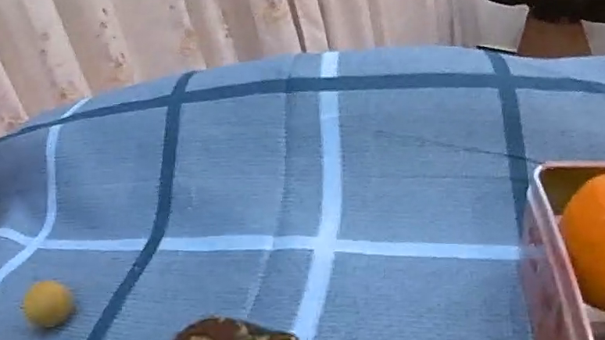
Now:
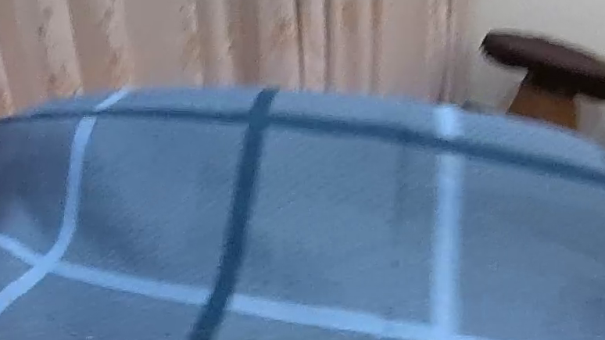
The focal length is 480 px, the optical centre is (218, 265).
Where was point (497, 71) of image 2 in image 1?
[502, 9]
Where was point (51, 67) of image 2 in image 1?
[59, 84]
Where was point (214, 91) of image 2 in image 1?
[147, 84]
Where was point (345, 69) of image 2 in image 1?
[346, 33]
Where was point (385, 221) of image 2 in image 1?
[278, 158]
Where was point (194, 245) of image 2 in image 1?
[136, 207]
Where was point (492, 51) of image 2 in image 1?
out of view
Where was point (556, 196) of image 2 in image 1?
[435, 105]
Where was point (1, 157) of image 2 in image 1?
out of view
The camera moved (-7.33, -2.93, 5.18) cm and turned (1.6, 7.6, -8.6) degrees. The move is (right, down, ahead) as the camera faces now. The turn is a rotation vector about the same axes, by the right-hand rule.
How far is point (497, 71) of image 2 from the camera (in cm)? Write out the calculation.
Same point in image 1: (502, 9)
Lens distortion: too large to triangulate
Depth by eye ≈ 197.3 cm
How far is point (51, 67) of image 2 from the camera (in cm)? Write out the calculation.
Same point in image 1: (59, 84)
Lens distortion: too large to triangulate
Depth by eye ≈ 85.1 cm
